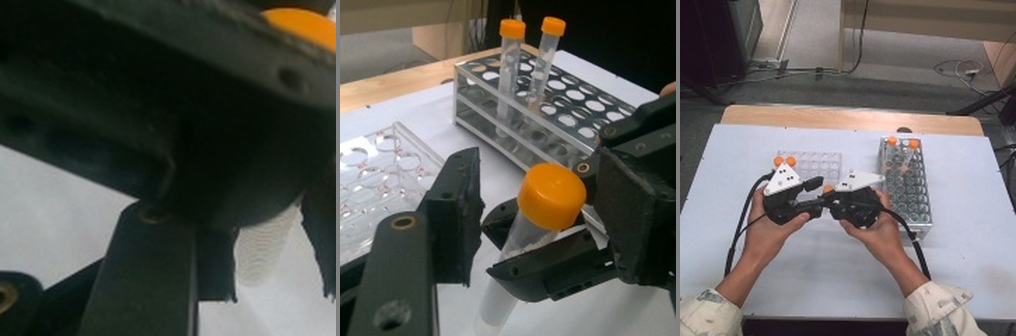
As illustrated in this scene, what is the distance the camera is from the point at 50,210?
0.710 feet

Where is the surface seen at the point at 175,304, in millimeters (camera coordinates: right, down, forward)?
(1, 19, 62)

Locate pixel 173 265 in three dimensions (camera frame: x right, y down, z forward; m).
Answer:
(0.001, 0.015, 0.070)

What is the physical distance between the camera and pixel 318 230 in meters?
0.099

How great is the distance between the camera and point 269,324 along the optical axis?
0.174 metres

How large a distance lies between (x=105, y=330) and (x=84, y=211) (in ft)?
0.517

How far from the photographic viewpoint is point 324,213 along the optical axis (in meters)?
0.094

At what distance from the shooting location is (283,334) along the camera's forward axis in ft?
0.562

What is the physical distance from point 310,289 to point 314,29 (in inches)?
5.13

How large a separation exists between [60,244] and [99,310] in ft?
0.490

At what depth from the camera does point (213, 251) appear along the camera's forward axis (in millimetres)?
87

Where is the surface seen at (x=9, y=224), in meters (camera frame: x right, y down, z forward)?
(-0.070, 0.025, 0.214)

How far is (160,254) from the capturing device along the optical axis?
0.236ft

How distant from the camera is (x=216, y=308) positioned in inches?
7.10

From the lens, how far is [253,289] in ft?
0.600
